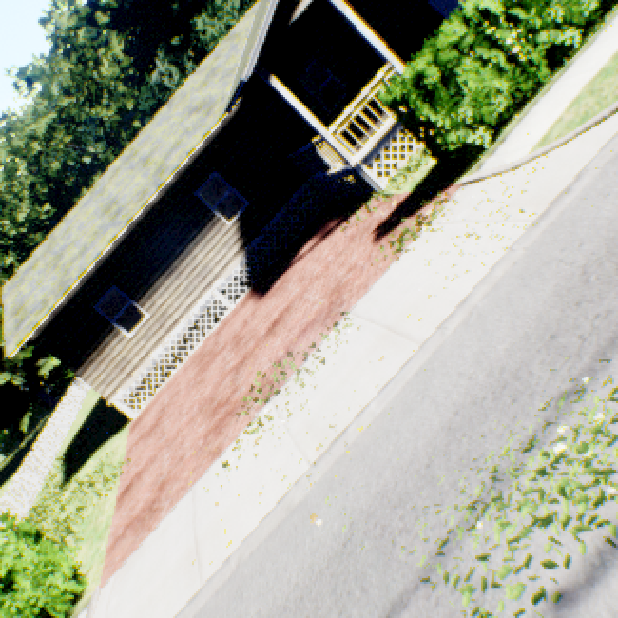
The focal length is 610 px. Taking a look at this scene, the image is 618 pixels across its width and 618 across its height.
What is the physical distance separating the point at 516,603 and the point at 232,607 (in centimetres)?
375

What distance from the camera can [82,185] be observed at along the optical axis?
59.1 m

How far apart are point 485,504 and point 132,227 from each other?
16.6 meters

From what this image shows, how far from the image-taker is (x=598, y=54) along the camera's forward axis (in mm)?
10551

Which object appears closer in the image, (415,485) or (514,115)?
(415,485)

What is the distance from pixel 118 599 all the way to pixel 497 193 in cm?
880

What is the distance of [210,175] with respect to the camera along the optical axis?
19768mm

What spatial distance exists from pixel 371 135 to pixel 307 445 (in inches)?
431

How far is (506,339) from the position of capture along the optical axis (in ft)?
21.9

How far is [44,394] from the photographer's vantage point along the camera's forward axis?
43.0 metres

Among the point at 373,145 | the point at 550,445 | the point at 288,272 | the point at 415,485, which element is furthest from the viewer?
the point at 288,272

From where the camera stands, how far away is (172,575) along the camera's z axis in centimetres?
872

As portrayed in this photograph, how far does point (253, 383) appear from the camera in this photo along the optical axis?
1262 centimetres

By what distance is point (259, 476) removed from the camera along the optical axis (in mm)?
8831

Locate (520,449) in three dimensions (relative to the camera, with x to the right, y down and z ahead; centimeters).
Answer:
(174, 119, 533)

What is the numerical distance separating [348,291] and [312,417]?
150 inches

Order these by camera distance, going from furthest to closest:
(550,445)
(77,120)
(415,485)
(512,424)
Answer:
(77,120), (415,485), (512,424), (550,445)

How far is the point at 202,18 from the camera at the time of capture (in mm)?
47051

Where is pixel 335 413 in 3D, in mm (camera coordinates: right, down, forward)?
(319, 1439, 8435)

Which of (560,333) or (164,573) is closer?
(560,333)

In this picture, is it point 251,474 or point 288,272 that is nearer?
point 251,474

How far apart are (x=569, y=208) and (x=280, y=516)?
514 cm

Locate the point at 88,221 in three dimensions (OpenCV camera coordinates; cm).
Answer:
(-796, -312, 2104)
